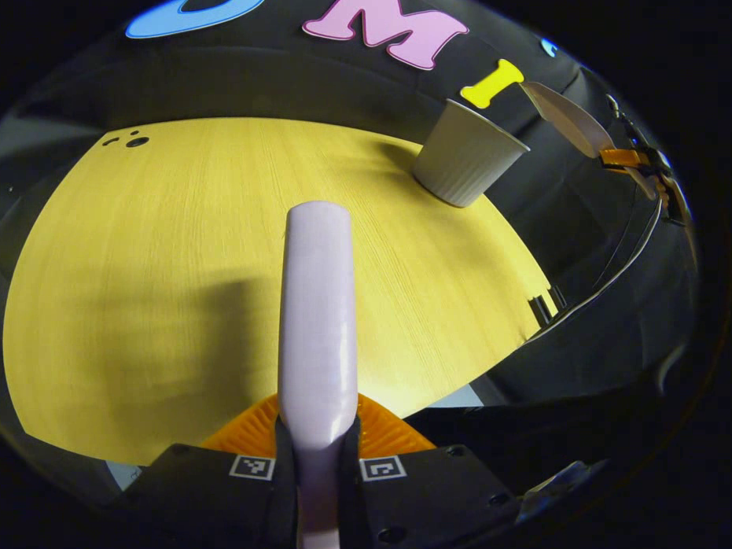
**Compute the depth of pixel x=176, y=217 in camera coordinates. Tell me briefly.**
Pixel x=176, y=217 sits about 20.7 cm away.

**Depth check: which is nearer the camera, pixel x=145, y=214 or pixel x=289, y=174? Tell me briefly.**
Pixel x=145, y=214 is closer.

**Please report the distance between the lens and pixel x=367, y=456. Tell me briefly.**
Roughly 7.4 cm from the viewpoint.

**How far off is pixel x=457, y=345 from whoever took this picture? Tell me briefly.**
Depth: 27.6 cm.

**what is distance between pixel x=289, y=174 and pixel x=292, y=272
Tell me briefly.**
That's roughly 26.2 cm.

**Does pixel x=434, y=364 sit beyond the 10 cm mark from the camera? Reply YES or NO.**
YES

